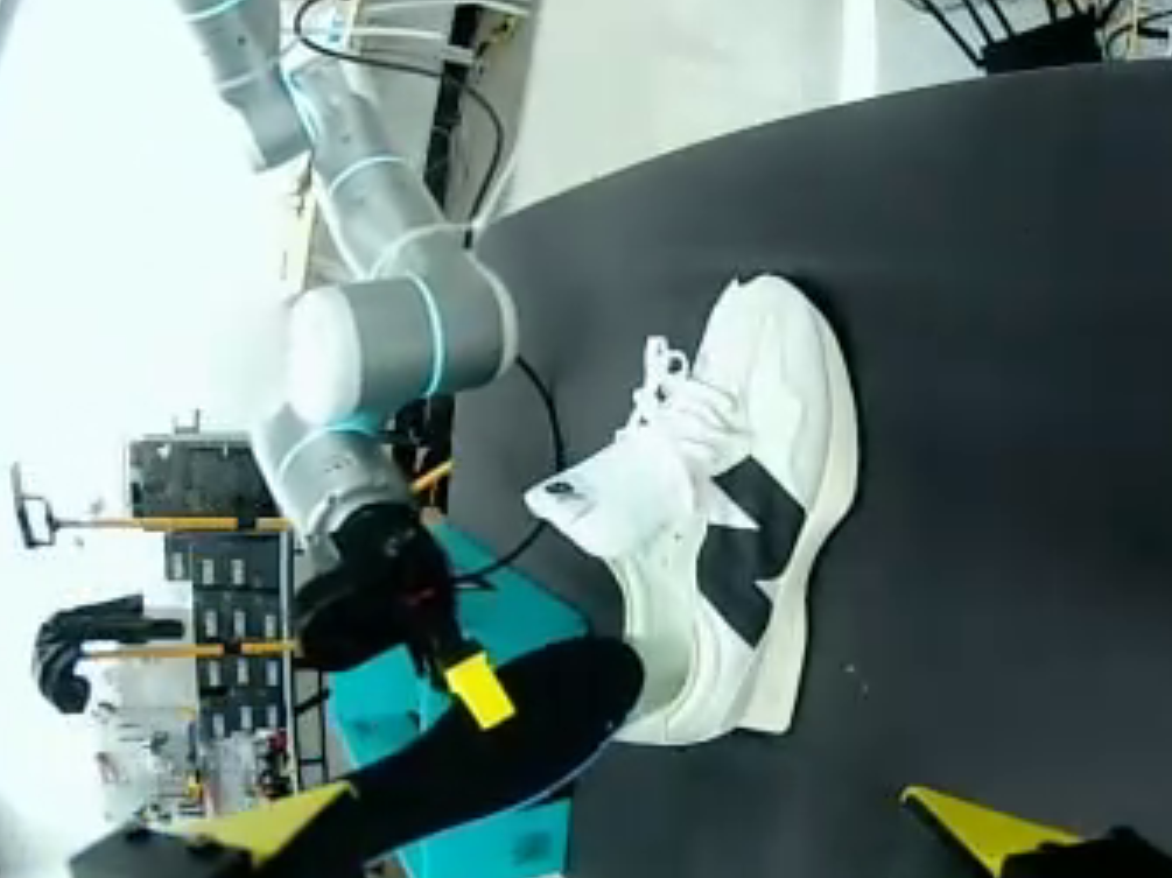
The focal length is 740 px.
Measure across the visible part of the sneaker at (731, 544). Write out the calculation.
True size: about 24.1 cm
Edges: (649, 341), (796, 704)
Apparent size = sqrt((796 - 649)^2 + (704 - 341)^2) = 392 px
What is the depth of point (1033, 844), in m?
0.078
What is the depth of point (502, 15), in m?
2.799
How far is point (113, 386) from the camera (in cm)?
259.0
